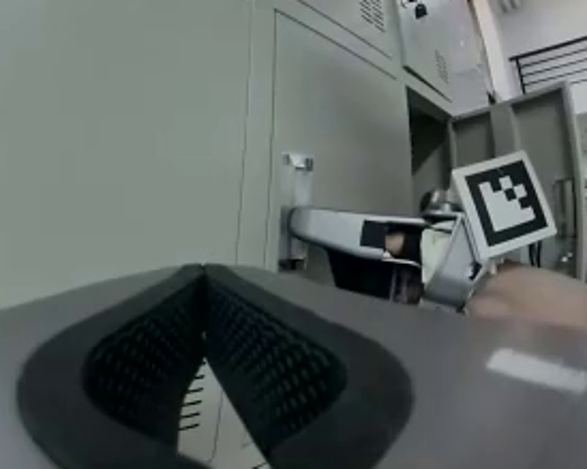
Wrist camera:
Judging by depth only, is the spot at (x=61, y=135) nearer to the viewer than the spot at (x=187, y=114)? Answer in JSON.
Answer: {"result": true}
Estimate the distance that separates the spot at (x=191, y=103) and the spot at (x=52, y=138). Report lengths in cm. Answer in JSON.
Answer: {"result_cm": 10.4}
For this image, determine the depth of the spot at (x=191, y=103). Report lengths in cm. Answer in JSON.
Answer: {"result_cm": 21.6}
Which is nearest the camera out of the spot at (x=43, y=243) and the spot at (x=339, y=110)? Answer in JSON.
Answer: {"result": "spot at (x=43, y=243)"}
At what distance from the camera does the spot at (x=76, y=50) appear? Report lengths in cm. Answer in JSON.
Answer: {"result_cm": 14.7}
